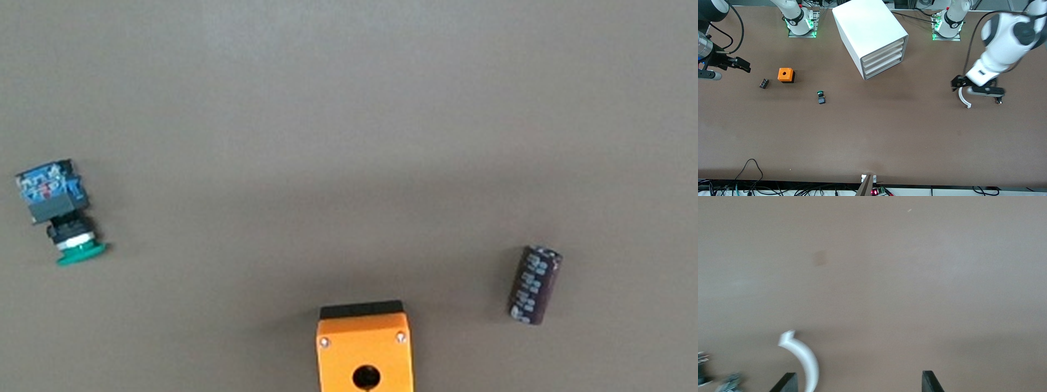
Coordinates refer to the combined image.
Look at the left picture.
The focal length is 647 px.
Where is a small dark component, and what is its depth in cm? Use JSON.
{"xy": [534, 285], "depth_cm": 53.6}
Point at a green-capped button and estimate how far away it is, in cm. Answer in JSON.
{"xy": [60, 211], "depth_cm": 48.9}
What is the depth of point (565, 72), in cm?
52.2
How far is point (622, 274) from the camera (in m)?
0.565
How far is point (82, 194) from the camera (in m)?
0.505
